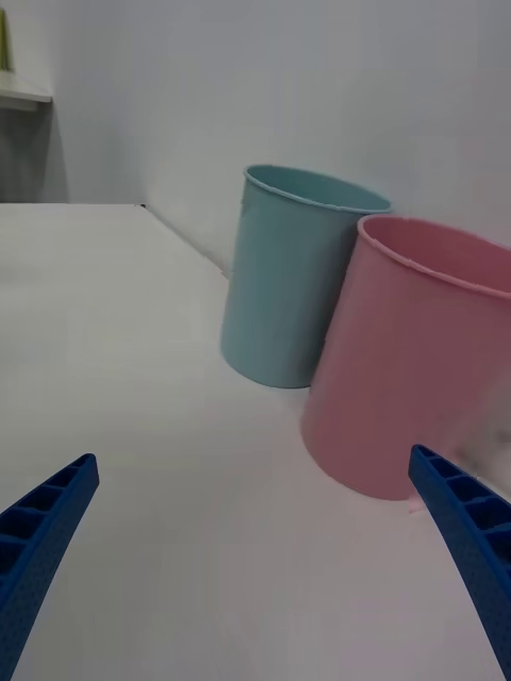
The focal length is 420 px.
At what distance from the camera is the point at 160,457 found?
0.383 meters

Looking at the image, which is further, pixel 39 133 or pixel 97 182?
pixel 39 133

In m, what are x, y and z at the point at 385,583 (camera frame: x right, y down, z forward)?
(0.105, 0.188, 0.323)

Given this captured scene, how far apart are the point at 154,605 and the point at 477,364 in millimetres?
282

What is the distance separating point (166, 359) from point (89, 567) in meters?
0.260

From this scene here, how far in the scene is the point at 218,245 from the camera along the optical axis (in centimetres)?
76.1

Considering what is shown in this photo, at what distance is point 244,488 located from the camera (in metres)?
0.373

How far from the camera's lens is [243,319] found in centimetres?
48.4

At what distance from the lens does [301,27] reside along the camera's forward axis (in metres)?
0.524

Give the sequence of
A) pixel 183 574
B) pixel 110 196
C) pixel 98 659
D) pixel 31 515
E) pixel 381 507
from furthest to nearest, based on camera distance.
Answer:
pixel 110 196 → pixel 381 507 → pixel 183 574 → pixel 98 659 → pixel 31 515

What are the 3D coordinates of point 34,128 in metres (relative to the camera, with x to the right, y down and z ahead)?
(-0.812, -0.809, 1.550)

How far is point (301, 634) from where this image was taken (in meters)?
0.281

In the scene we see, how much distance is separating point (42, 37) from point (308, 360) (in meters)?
1.465

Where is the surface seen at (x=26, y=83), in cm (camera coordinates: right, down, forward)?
(-81.4, -94.3, 149.5)

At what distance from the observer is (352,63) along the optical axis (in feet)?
1.571

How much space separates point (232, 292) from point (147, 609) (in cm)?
32.6

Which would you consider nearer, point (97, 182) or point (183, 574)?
point (183, 574)

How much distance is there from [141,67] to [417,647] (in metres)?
1.027

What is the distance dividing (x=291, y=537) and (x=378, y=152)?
417mm

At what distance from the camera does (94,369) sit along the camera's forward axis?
1.532 ft

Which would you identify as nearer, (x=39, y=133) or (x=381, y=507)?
(x=381, y=507)

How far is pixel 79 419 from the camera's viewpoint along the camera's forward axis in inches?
15.80

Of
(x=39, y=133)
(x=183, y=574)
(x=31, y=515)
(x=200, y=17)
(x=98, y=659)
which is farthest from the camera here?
(x=39, y=133)
